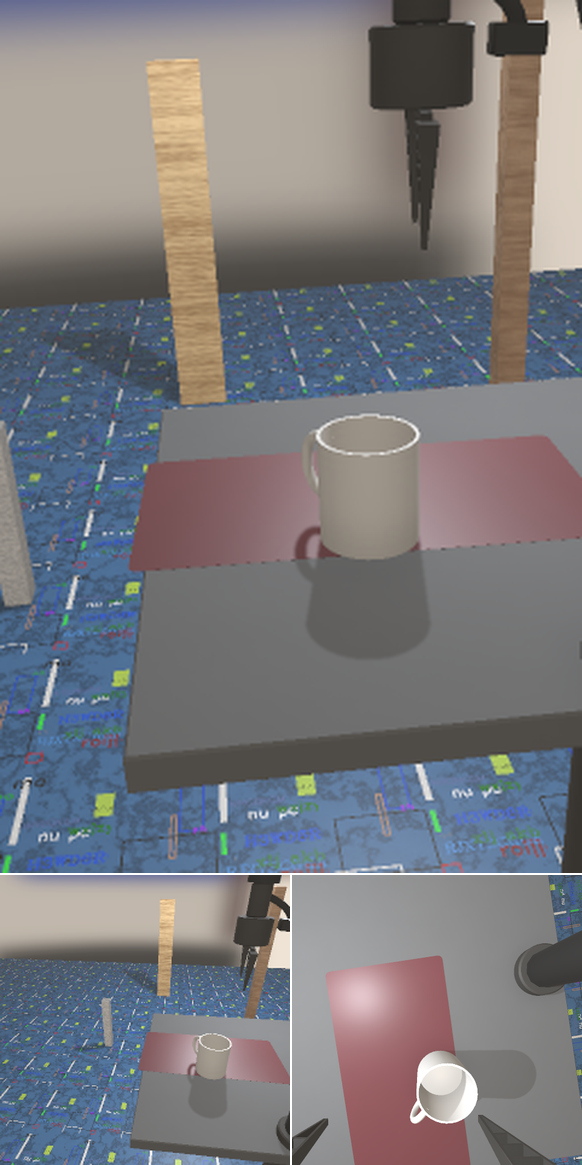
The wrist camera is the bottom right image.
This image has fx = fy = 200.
What's the along-axis gap between the gripper tips and the mug at column 443, row 1089, in inches? Leave out the unit.
10
Right or left: which way to slide the gripper toward the mug at column 443, row 1089?
right
